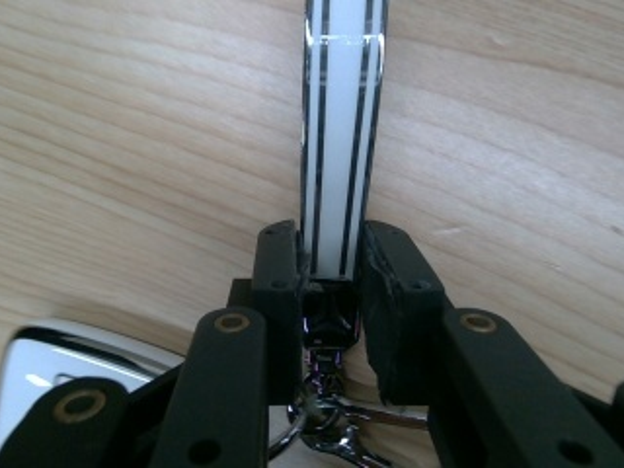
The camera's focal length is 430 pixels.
**Question:** Which is the more faraway one, the spot at pixel 447,367 or the spot at pixel 43,314?
**Answer:** The spot at pixel 43,314, I'd say.

**Question:** Can you tell how far the spot at pixel 504,92 is from the camera? (in cm)
**Answer:** 10.7 cm, roughly.

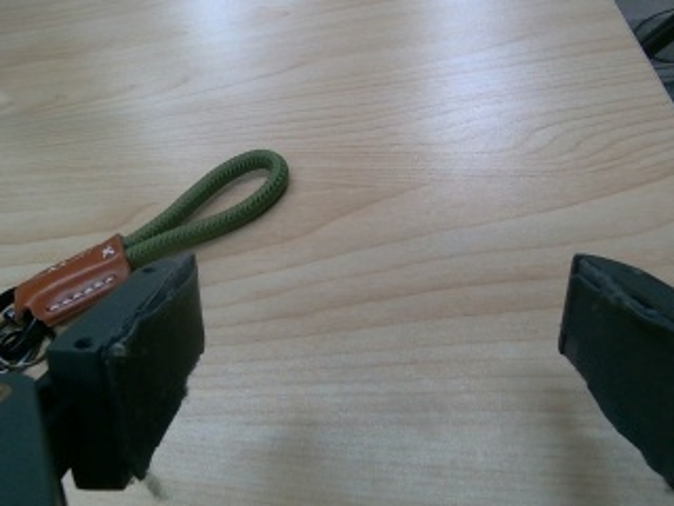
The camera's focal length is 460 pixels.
**Question:** Which is the more faraway one, the spot at pixel 272,195 or the spot at pixel 662,378?
**Answer:** The spot at pixel 272,195, I'd say.

**Question:** Can you tell how far the spot at pixel 291,197 is from the camera? (in cm)
**Answer:** 17.1 cm, roughly.

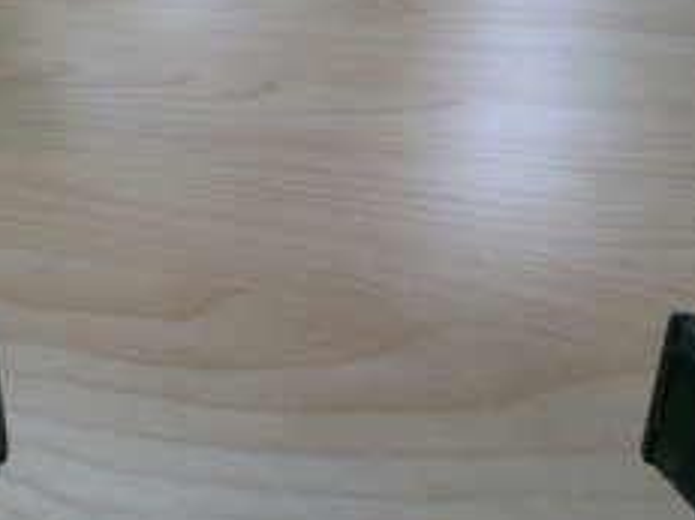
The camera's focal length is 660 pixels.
**Question:** Which is the more faraway one, the spot at pixel 386,37 or the spot at pixel 374,220?
**Answer:** The spot at pixel 386,37, I'd say.

**Question:** Can you tell how far the spot at pixel 166,1 is from the camera? (in cm)
**Answer:** 28.5 cm, roughly.

